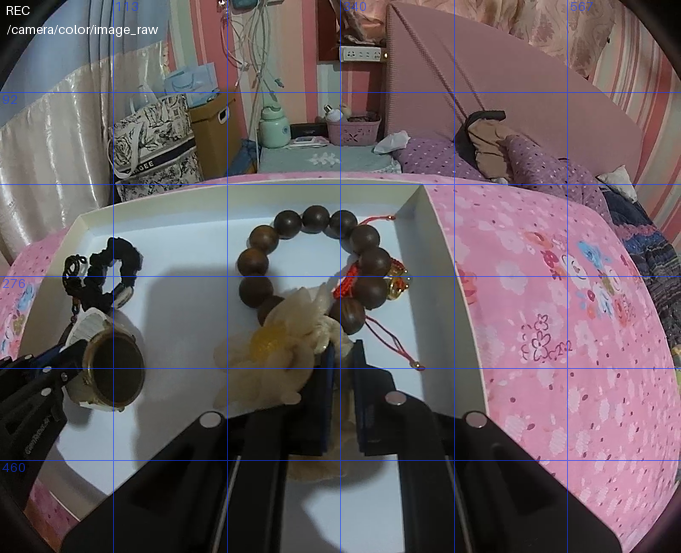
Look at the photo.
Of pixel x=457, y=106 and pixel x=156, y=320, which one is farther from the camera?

Pixel x=457, y=106

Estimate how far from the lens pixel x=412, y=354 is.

5.3 inches

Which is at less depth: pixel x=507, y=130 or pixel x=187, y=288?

Pixel x=187, y=288

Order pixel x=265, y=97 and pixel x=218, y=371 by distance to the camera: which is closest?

Pixel x=218, y=371

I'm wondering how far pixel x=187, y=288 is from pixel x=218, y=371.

2.5 inches

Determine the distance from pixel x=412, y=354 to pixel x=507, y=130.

39.2 inches

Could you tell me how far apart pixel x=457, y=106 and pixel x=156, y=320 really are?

40.3 inches

